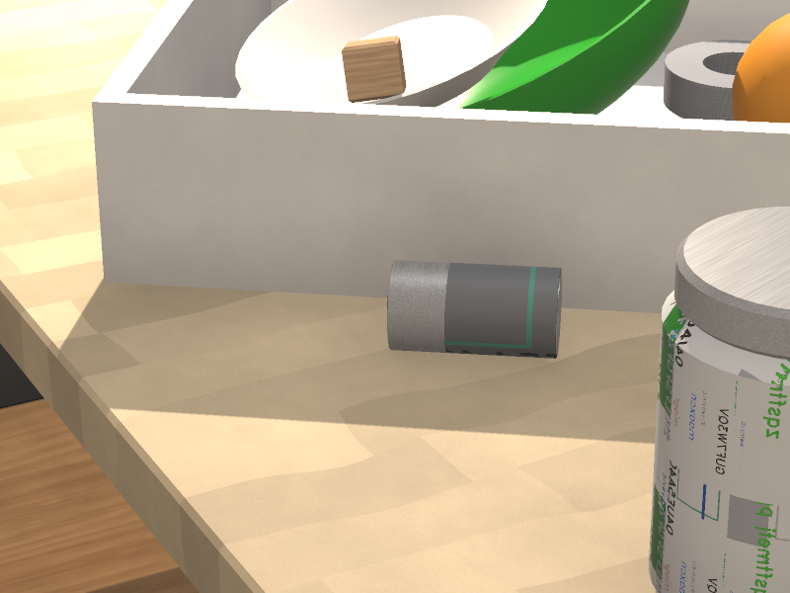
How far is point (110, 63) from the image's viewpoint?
1094mm

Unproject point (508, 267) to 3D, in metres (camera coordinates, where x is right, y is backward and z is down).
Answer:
(0.041, -0.797, -0.011)

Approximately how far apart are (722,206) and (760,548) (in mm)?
226

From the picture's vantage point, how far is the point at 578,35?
3.333 ft

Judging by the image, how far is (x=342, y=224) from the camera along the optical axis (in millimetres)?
840

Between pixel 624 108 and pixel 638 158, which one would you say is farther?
pixel 624 108

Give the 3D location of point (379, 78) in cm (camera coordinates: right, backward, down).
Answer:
(-0.6, -89.8, -8.8)

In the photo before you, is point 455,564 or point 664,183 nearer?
point 455,564

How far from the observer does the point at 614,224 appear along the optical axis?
32.45 inches

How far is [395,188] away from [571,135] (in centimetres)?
7.0

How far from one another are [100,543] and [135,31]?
88.2 cm

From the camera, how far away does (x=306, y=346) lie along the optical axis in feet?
2.671

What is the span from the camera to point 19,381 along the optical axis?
2.155 metres

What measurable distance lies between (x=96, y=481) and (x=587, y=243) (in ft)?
4.159

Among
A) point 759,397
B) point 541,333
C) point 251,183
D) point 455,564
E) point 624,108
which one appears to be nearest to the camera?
point 759,397

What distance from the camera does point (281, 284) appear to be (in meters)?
0.855

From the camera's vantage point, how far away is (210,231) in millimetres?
849
